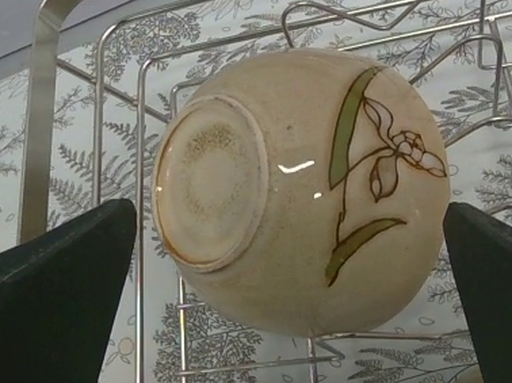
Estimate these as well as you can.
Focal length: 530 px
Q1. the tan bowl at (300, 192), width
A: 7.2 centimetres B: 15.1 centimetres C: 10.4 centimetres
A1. C

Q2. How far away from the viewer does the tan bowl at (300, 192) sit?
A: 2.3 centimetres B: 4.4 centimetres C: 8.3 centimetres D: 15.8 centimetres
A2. D

